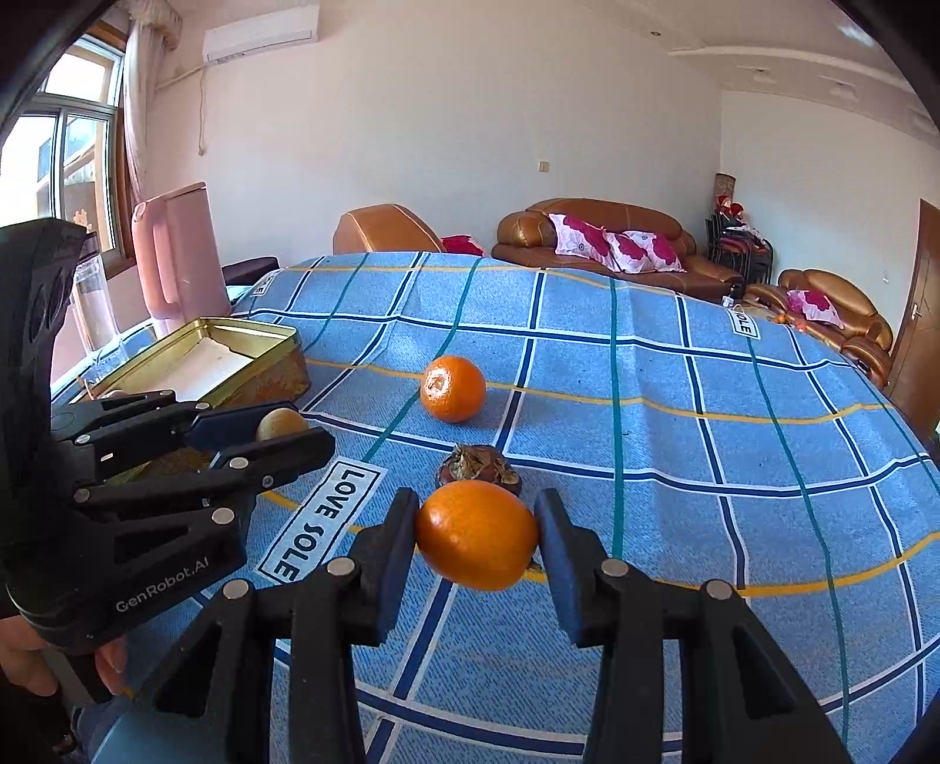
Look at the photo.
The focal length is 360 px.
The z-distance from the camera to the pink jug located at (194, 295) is 14.8in.
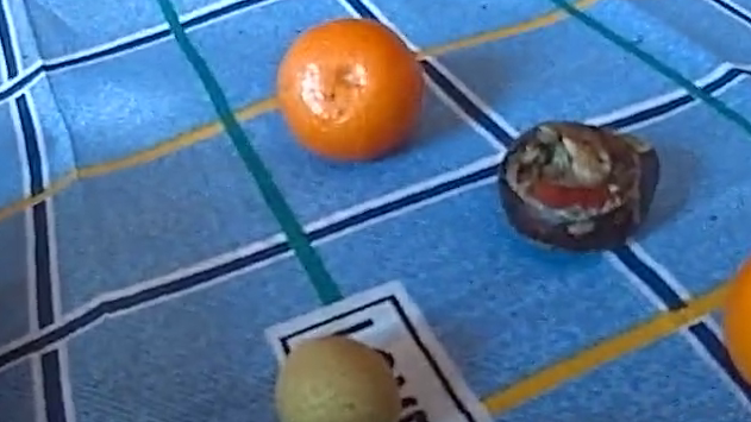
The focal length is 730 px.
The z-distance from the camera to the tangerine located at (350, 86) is 8.3in.
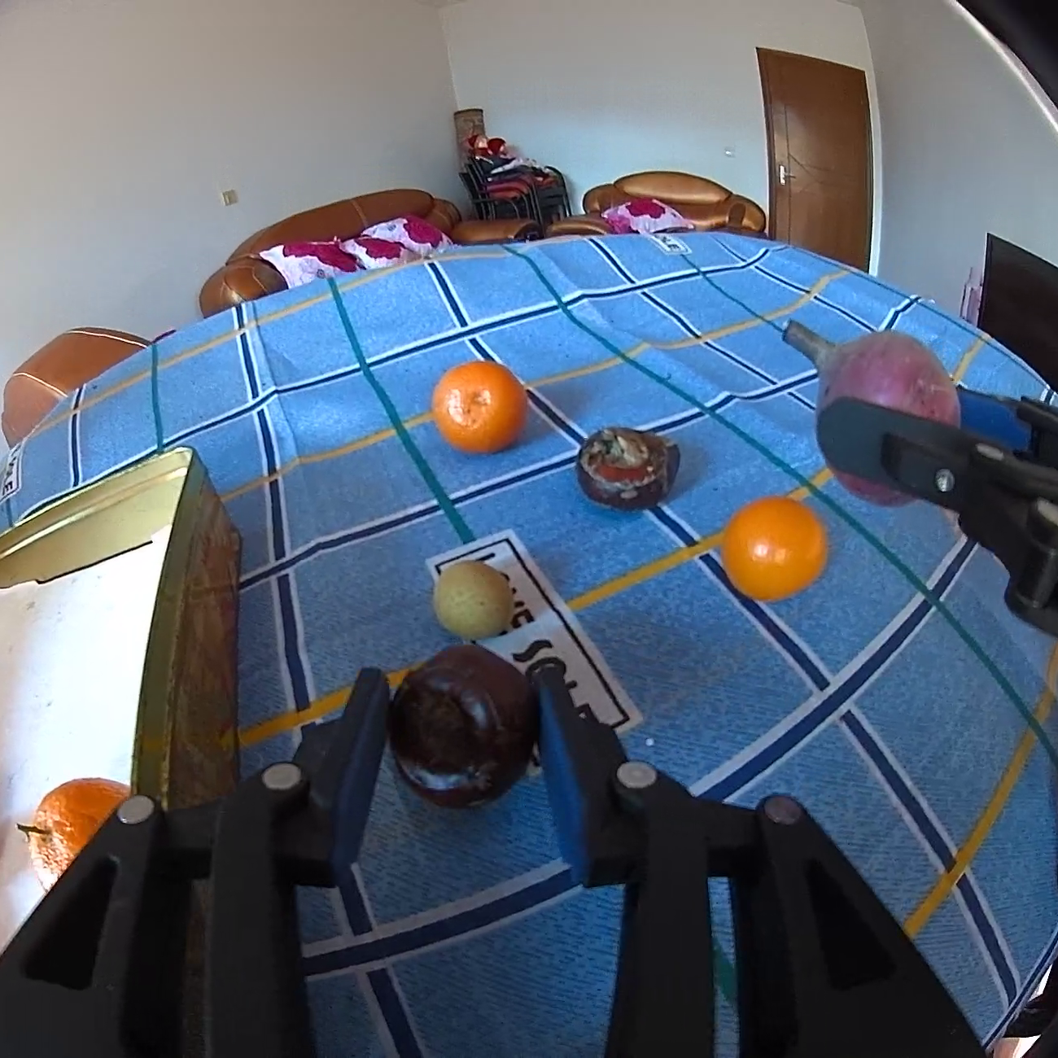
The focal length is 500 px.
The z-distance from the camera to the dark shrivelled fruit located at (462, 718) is 4.2in.
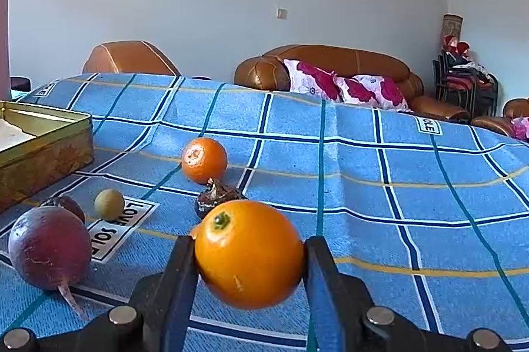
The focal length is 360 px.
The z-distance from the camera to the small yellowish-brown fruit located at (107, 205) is 10.5in.
